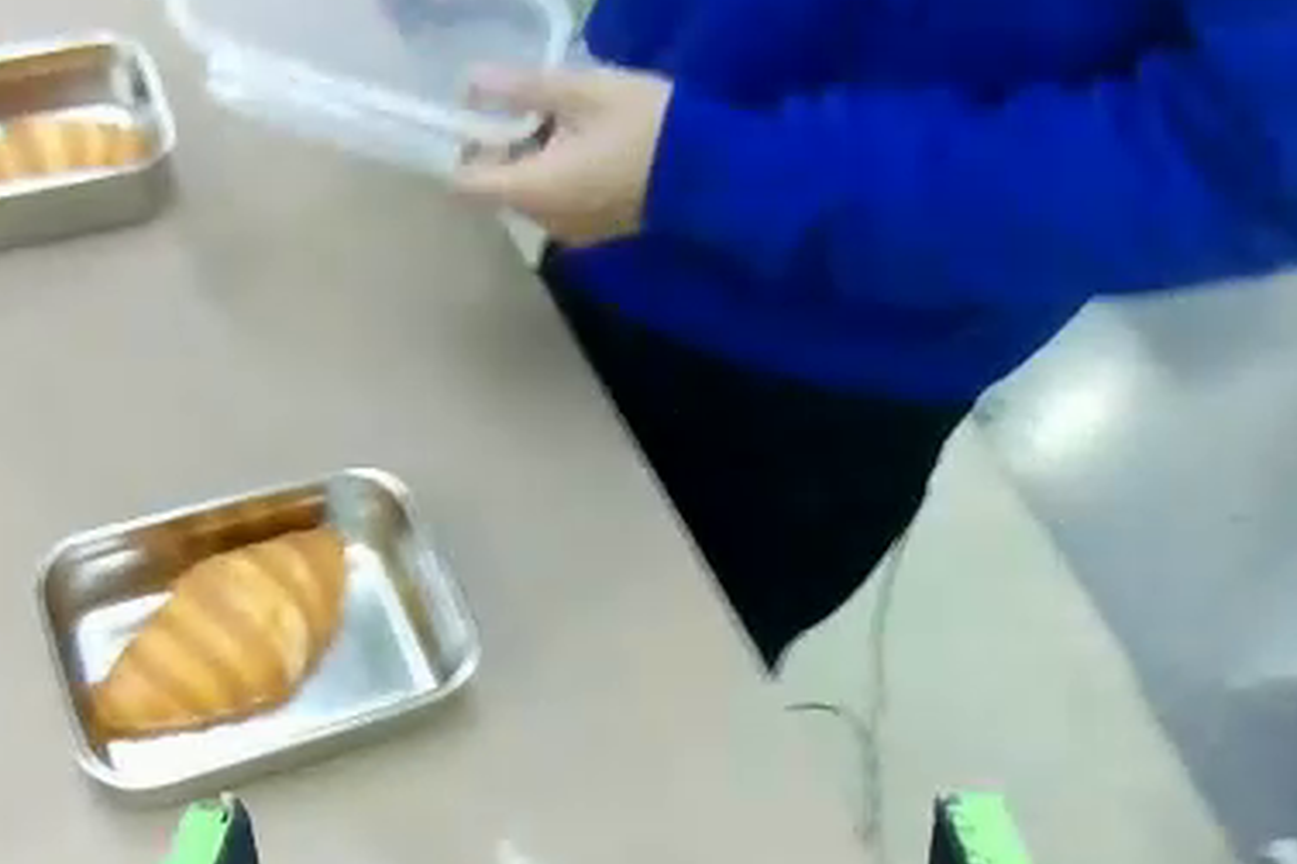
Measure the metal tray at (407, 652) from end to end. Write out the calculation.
Physical size: about 19.3 cm
Opposite edges: (62, 683), (455, 584)
Apparent size = sqrt((455 - 62)^2 + (683 - 584)^2) = 405 px
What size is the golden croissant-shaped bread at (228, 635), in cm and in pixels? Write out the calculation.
Physical size: about 11.0 cm
Opposite edges: (111, 668), (337, 606)
Apparent size = sqrt((337 - 111)^2 + (668 - 606)^2) = 234 px
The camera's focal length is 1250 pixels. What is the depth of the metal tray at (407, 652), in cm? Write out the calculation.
Distance from the camera = focal length * physical size / apparent size = 1250 * 19.3 / 405 = 59.6 cm
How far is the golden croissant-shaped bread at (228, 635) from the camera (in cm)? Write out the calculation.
Distance from the camera = focal length * physical size / apparent size = 1250 * 11.0 / 234 = 58.8 cm
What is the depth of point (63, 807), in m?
0.53
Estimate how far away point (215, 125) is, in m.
0.79
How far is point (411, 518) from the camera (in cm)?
59.8
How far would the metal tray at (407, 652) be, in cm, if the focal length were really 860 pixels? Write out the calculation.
Distance from the camera = focal length * physical size / apparent size = 860 * 19.3 / 405 = 41.0 cm
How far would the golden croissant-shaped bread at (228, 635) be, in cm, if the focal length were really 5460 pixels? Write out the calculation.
Distance from the camera = focal length * physical size / apparent size = 5460 * 11.0 / 234 = 256.7 cm
